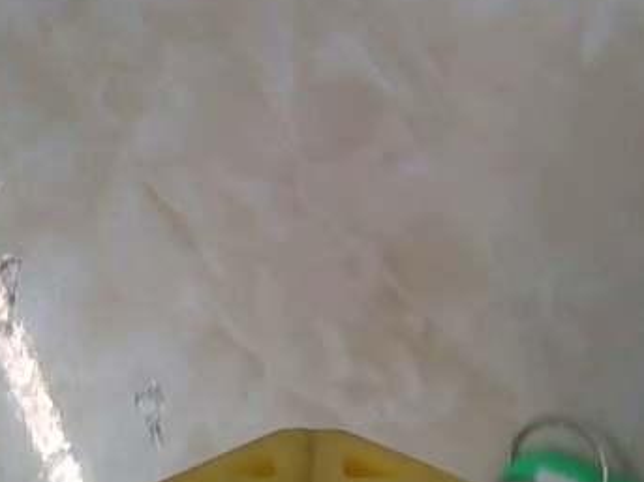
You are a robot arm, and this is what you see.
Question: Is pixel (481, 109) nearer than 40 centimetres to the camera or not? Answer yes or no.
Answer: yes

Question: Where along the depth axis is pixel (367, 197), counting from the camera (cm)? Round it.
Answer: around 19 centimetres

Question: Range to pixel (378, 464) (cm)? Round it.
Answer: around 8 centimetres

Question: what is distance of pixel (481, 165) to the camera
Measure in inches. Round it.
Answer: around 7 inches

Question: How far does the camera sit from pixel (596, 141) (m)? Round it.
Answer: around 0.18 metres

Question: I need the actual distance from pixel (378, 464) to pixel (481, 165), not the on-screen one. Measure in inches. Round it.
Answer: around 5 inches

